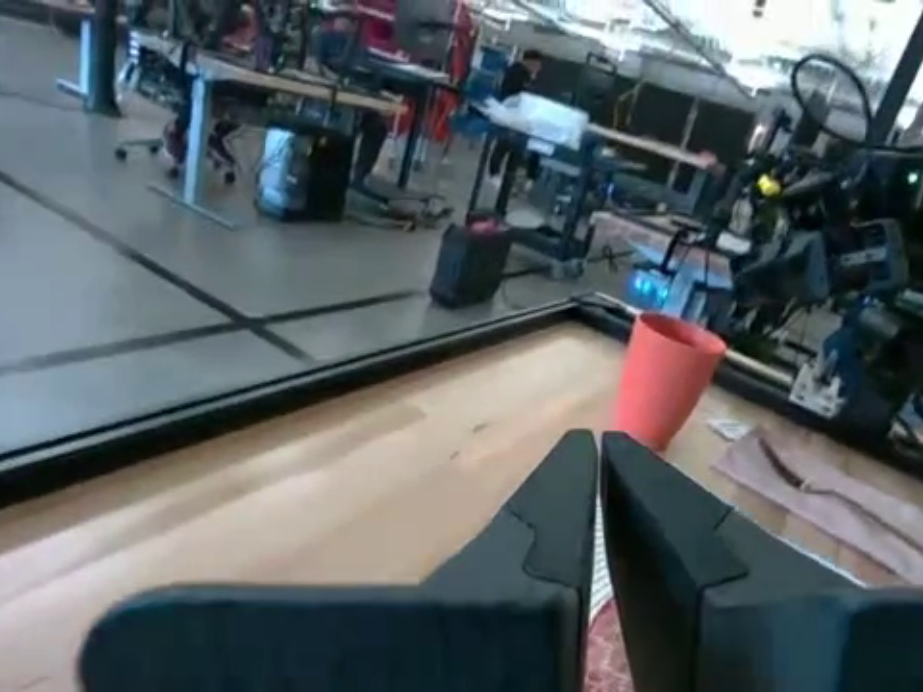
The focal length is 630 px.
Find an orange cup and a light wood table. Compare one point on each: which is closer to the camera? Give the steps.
Orange cup: pixel (668, 381), depth ≈ 50.9 cm
Light wood table: pixel (295, 489), depth ≈ 35.7 cm
Depths: 35.7 < 50.9
Closer: light wood table
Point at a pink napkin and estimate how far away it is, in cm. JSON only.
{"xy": [850, 518], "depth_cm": 51.6}
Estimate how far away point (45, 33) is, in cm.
537.6
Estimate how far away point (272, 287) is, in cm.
276.6
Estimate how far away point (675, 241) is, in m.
2.400
